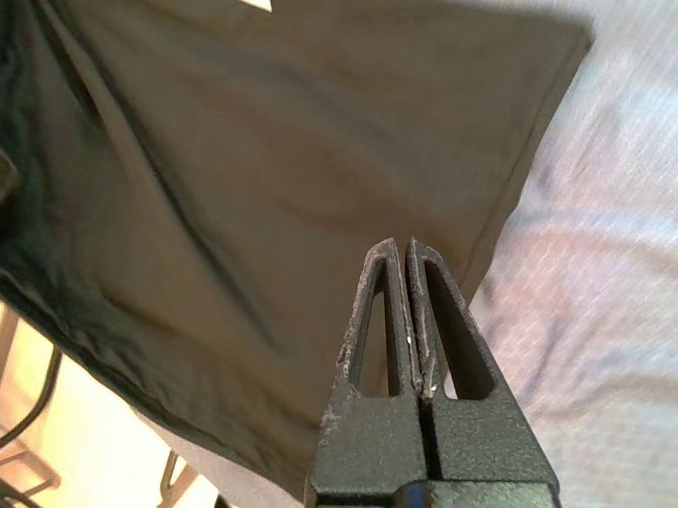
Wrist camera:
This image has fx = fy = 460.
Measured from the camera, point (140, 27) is 12.8 inches away.
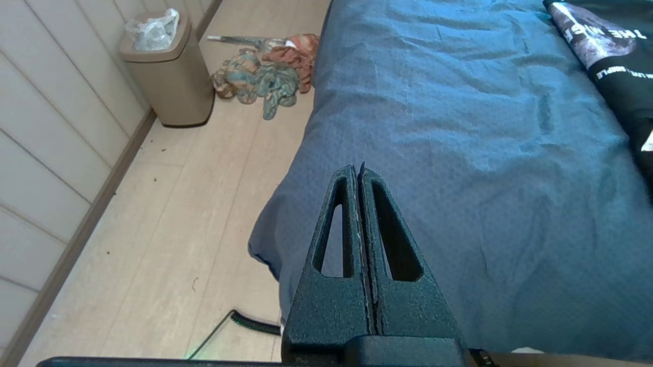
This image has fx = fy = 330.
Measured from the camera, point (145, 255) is 36.7 inches away.
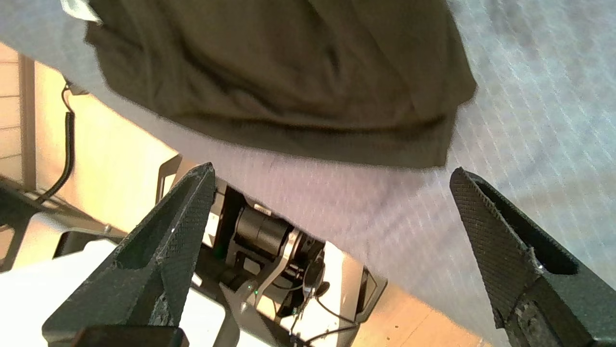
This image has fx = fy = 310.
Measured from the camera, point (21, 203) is 15.6 inches away.
